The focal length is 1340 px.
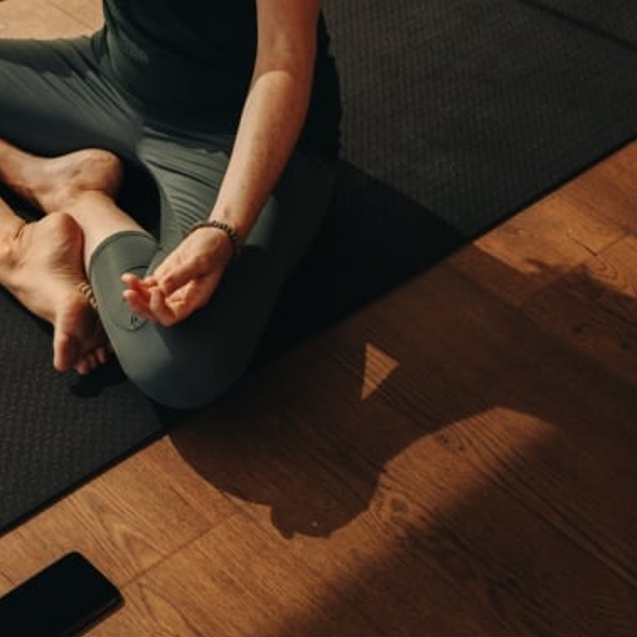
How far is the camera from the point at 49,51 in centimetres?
217

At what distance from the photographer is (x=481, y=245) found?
2.17 meters

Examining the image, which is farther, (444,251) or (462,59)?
(462,59)

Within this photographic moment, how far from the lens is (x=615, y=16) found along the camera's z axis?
8.83 feet

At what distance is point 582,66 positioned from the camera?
2.55 metres

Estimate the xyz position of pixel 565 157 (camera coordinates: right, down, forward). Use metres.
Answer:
(0.43, -0.28, 2.33)

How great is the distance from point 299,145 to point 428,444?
0.49m

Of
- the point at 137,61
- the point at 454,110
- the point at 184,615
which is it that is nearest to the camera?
the point at 184,615

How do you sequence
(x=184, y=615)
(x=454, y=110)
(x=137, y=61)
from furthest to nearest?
(x=454, y=110), (x=137, y=61), (x=184, y=615)

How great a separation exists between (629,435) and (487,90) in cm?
87

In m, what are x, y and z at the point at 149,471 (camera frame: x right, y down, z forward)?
(-0.23, 0.21, 1.82)

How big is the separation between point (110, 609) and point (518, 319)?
0.76 meters

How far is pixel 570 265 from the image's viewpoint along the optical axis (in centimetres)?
213

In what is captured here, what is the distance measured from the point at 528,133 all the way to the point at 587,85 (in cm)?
21

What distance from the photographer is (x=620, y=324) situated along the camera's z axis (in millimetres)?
2024

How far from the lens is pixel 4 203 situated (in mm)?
2097

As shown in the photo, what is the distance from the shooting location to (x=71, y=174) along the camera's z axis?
6.90 feet

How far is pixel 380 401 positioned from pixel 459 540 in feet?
0.88

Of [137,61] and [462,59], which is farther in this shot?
[462,59]

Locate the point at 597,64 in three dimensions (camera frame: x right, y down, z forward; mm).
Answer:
(531, -482, 2555)

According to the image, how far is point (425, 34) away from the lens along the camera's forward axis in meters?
2.63

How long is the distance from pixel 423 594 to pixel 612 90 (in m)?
1.21

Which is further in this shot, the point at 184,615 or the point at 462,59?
the point at 462,59
